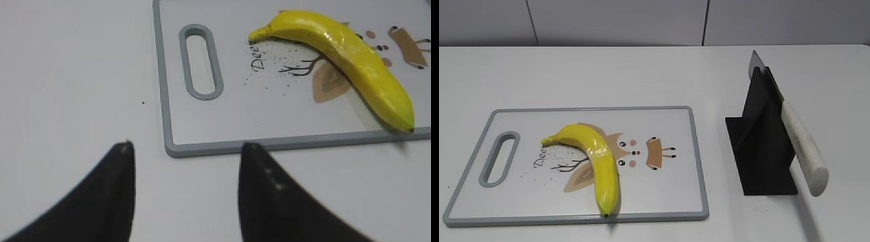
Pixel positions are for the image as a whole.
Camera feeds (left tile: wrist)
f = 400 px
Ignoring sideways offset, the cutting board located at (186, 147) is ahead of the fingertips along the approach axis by 22.9 centimetres.
